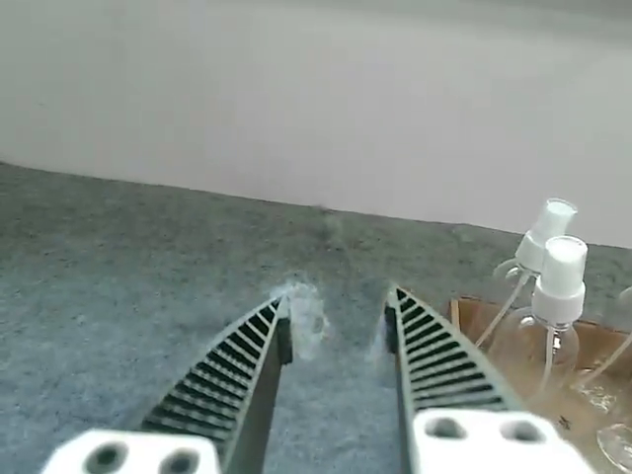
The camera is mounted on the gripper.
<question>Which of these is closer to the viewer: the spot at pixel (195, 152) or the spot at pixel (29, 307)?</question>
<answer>The spot at pixel (29, 307)</answer>
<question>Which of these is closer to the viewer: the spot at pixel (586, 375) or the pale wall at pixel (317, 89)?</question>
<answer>The spot at pixel (586, 375)</answer>
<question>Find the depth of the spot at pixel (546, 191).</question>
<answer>0.493 meters</answer>
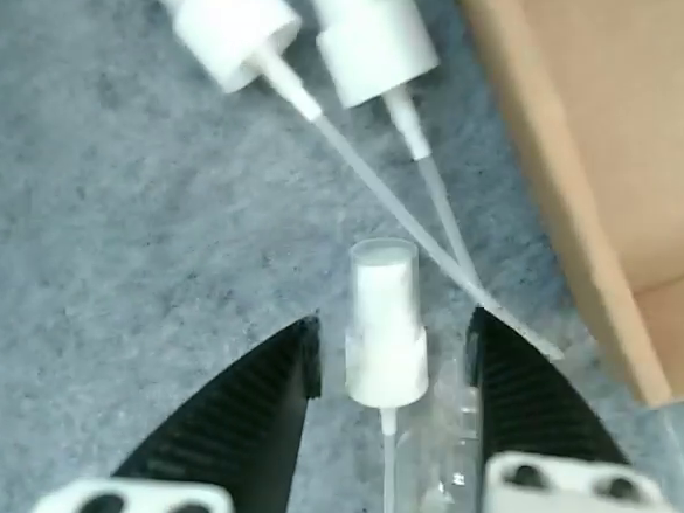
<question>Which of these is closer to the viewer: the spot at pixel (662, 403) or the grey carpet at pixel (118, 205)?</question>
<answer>The spot at pixel (662, 403)</answer>
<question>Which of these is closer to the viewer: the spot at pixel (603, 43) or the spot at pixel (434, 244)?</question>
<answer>The spot at pixel (603, 43)</answer>
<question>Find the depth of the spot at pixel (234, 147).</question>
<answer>0.133 meters</answer>
